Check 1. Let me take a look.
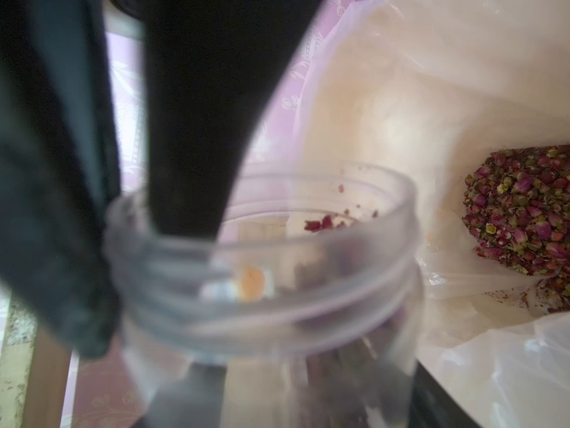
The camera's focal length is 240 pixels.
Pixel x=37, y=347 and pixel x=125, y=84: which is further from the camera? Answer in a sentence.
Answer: That would be pixel x=125, y=84.
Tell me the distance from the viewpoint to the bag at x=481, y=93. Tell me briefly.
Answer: 18.0 cm.
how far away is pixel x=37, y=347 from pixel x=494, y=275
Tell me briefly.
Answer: Estimated: 39.8 cm.
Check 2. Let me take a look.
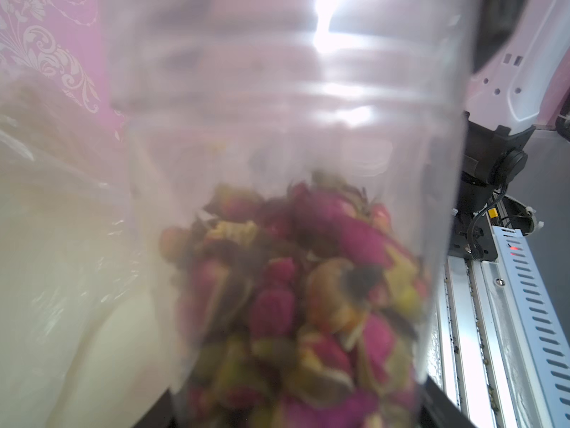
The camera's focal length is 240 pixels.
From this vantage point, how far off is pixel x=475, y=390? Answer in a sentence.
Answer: That's 23.6 cm.
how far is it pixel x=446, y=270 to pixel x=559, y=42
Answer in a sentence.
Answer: They're about 25.7 cm apart.
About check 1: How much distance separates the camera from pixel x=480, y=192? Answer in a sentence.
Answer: I'd say 28.1 cm.
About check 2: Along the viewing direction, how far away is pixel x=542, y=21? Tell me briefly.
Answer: Close to 20.0 cm.
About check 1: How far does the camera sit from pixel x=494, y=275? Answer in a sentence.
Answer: Pixel x=494, y=275 sits about 24.0 cm away.
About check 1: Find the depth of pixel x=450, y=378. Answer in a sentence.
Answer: I'd estimate 10.9 cm.
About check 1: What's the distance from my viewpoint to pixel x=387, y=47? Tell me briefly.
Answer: Roughly 15.2 cm from the viewpoint.
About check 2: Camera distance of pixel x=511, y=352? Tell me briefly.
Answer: Around 24.9 cm.
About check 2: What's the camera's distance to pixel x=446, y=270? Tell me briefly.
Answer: Maybe 32.4 cm.
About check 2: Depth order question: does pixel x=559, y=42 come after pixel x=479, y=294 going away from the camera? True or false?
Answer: false
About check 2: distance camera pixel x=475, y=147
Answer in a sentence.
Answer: Pixel x=475, y=147 sits about 29.0 cm away.
